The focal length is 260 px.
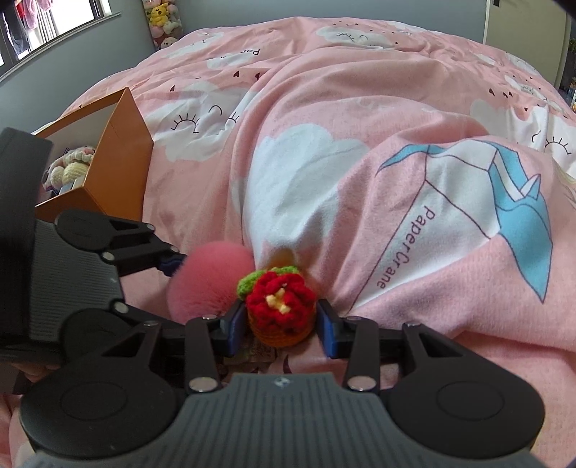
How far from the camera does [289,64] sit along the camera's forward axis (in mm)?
285

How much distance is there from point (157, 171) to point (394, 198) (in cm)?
31.6

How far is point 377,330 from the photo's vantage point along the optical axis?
0.085 metres

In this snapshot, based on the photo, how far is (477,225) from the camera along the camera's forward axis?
9.0cm

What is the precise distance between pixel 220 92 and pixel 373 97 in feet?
0.946

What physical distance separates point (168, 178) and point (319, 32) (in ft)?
2.037

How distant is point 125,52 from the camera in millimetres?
1418

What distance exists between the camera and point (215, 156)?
337 mm

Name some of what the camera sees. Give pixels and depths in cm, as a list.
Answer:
- orange cardboard box (122, 162): 26.6 cm
- pompom (208, 277): 17.3 cm

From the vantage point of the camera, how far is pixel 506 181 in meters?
0.088

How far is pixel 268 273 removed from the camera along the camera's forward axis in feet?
0.421

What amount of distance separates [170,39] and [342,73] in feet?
7.449

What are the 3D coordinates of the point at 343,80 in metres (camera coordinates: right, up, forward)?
(0.056, 0.153, 0.219)

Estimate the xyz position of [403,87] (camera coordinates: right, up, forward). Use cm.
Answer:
(12.9, 16.8, 23.7)

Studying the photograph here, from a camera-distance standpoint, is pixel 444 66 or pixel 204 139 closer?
pixel 444 66

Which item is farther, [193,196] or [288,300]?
[193,196]

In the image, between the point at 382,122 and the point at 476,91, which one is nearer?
the point at 382,122

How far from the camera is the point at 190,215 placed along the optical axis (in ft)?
0.863
